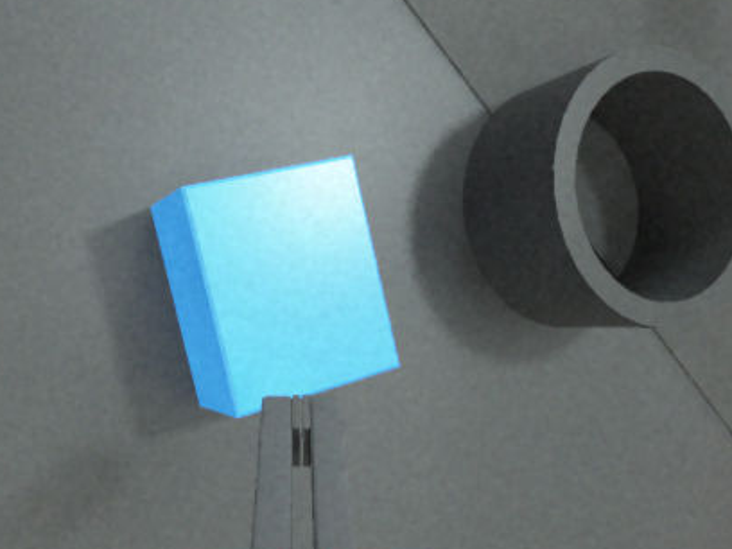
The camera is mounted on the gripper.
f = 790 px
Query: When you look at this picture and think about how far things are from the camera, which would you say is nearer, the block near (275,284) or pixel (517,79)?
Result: the block near (275,284)
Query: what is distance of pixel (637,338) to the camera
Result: about 32.9 centimetres
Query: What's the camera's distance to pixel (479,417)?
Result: about 29.1 centimetres
